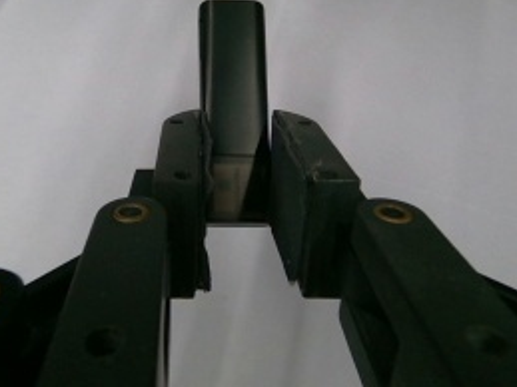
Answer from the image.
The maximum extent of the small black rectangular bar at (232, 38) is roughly 52 mm.
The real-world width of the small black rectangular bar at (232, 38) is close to 14 mm.
